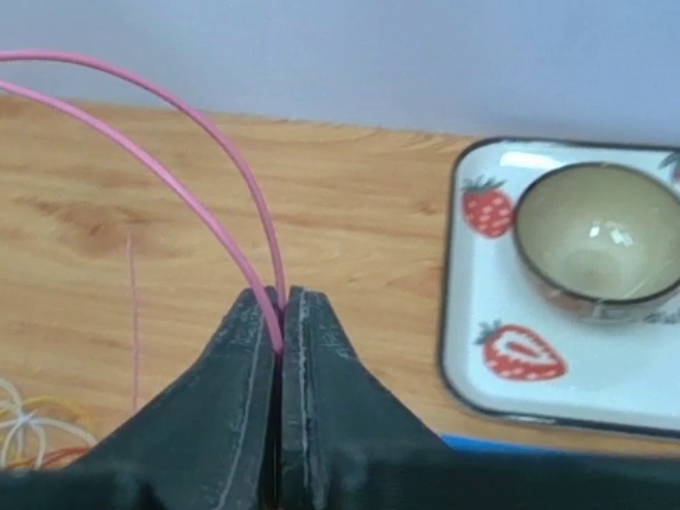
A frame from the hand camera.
> Which is further into the scene, the point at (304,35) or the point at (668,277)?
The more distant is the point at (304,35).
> Is it the point at (113,395) or the point at (311,156) that's closer to the camera?
The point at (113,395) is nearer the lens.
> What depth does the camera see the point at (630,268) at (mm)? Roughly is fine.
Somewhere near 693 mm.
> For the log: distance between the point at (304,35) and the point at (453,167) (mm)? Roughly is fine.
That's roughly 171 mm.
> What's the distance from my viewpoint to the point at (453,167) (mm)? Roughly is fine.
Maybe 781 mm.
> i need the depth for the point at (126,298)
(in mm) Roughly is fine.
That's 737 mm.
